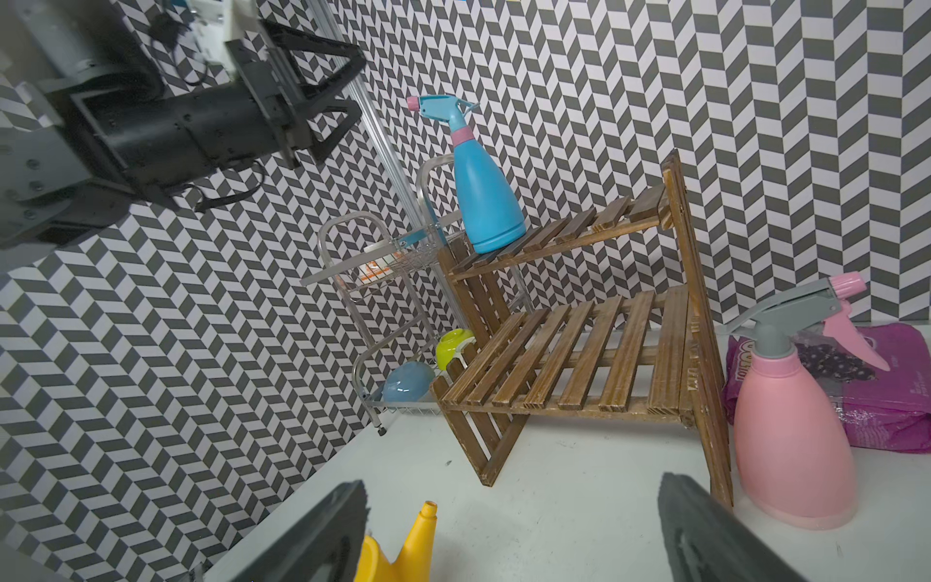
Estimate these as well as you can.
Query: By how much should the gripper move forward to bring its tips level with the opaque yellow watering can? Measure in cm. Roughly is fine. Return JSON.
Result: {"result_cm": 14}
Query: Left or right: which way must the jaws travel to line up with the opaque yellow watering can? Return JSON.
Result: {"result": "left"}
Query: how far left or right do the fingers have to go to be in line with the pink nozzle at [848, 283]
Measure in cm. Roughly is fine. Return JSON. Positive means right.
Result: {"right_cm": 23}
Query: gripper to the pink spray bottle: go left or go right? Return JSON.
Result: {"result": "right"}
Query: What forward distance along the gripper's pointing direction separates the fingertips from the pink spray bottle? Measure in cm. Roughly is fine. Return JSON.
Result: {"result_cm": 13}
Query: How far forward of the tool tip is the pink nozzle at [848, 283], along the tool axis? Measure in cm. Roughly is fine. Return JSON.
Result: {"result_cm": 14}
